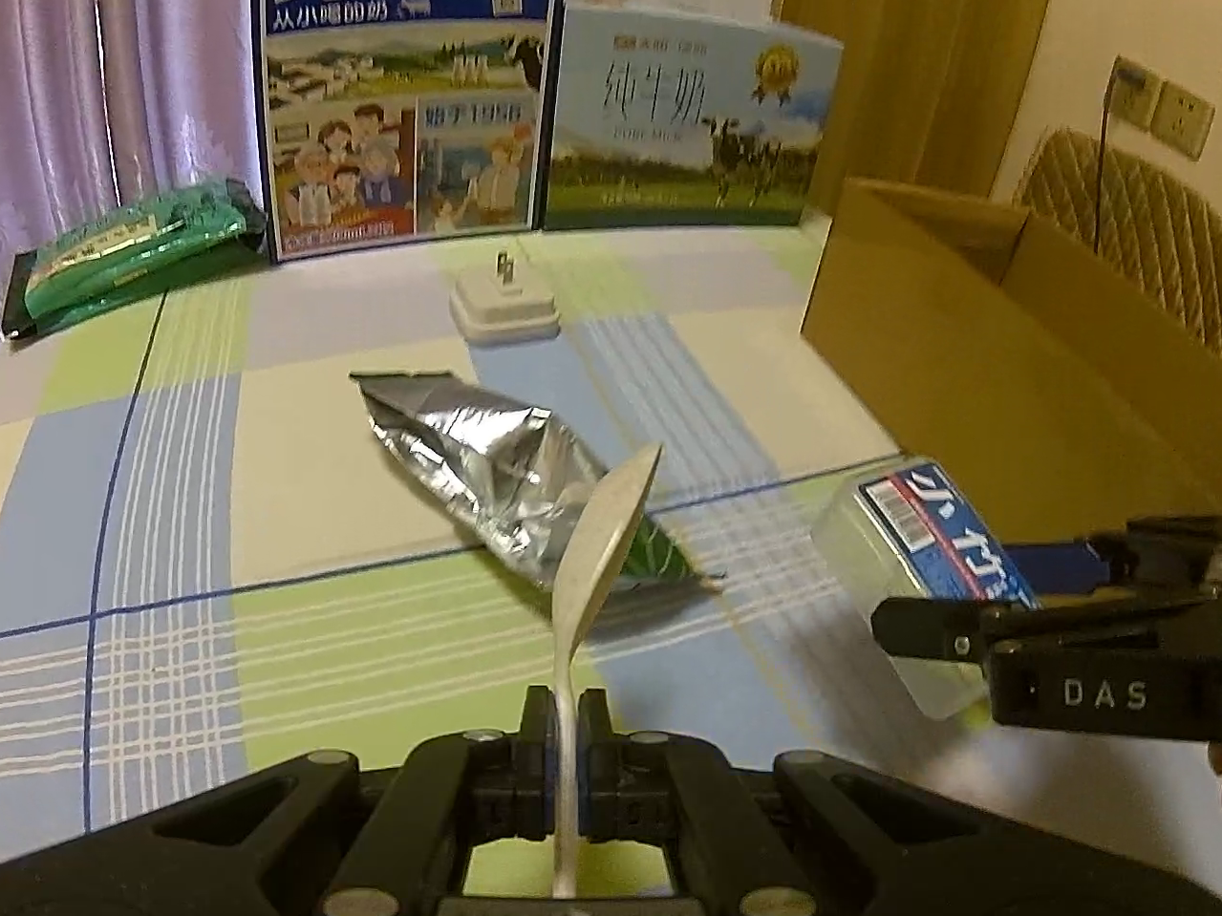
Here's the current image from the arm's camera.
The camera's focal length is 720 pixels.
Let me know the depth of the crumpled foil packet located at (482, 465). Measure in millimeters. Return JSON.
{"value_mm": 320}
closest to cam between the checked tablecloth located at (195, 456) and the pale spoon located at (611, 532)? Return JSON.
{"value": "pale spoon"}
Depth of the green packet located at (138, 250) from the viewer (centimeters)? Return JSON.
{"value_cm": 42.8}
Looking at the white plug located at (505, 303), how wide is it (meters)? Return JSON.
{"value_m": 0.068}
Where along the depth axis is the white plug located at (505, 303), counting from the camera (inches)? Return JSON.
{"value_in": 17.0}
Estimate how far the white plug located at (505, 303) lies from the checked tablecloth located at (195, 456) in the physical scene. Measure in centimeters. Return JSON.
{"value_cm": 20.9}
